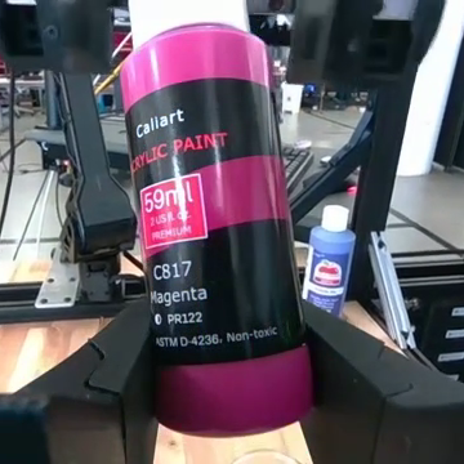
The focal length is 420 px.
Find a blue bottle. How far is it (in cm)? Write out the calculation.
Location: (324, 285)
Opposite edges: (308, 256), (350, 263)
Size in pixels = √((350 − 308)² + (263 − 256)²) = 43 px
Real size ≈ 4.7 cm
Distance from the camera = focal length × real size ÷ size in pixels = 420 × 4.7 ÷ 43 = 45.9 cm
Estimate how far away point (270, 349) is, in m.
0.077
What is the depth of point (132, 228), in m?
0.507
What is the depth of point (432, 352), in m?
0.640
